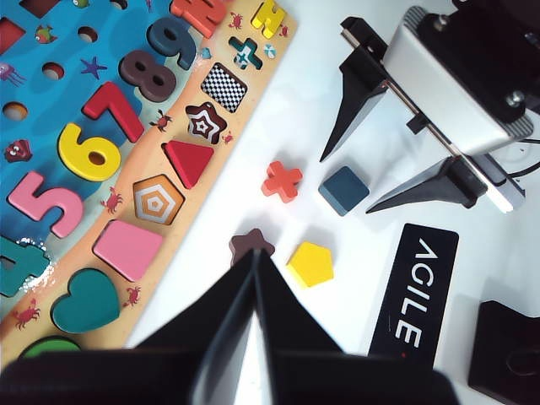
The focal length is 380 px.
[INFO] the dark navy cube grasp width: 35 mm
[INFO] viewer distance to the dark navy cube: 328 mm
